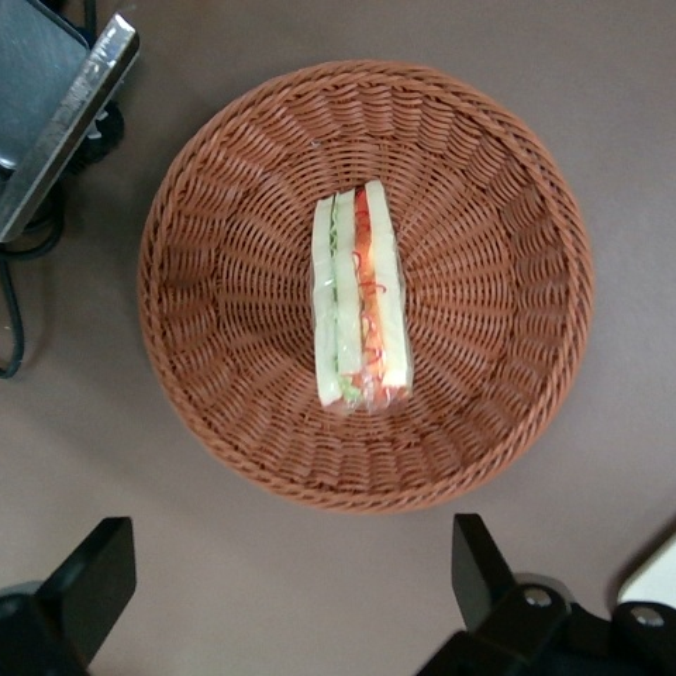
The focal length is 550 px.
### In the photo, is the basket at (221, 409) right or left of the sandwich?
Left.

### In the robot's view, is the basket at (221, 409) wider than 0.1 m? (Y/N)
Y.

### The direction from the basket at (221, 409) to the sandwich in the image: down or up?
Up.

